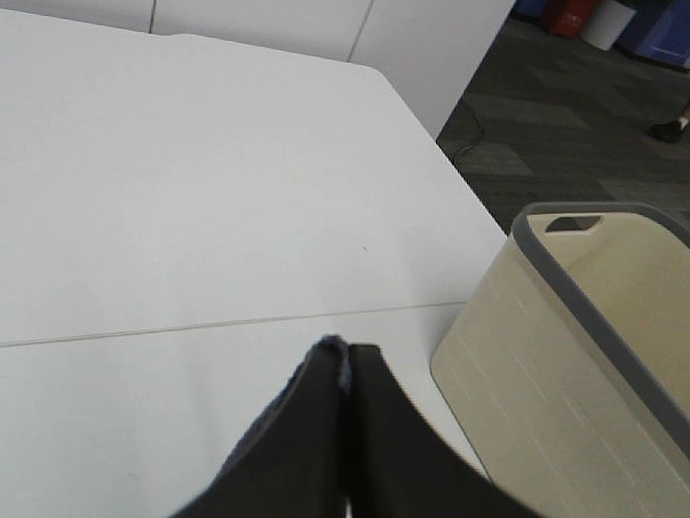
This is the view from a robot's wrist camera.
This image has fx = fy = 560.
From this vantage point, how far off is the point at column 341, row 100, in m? 1.0 metres
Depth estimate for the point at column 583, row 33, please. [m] 5.0 metres
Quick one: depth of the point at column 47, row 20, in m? 0.8 metres
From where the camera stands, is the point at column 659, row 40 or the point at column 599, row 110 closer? the point at column 599, row 110
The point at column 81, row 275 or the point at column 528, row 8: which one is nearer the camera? the point at column 81, row 275
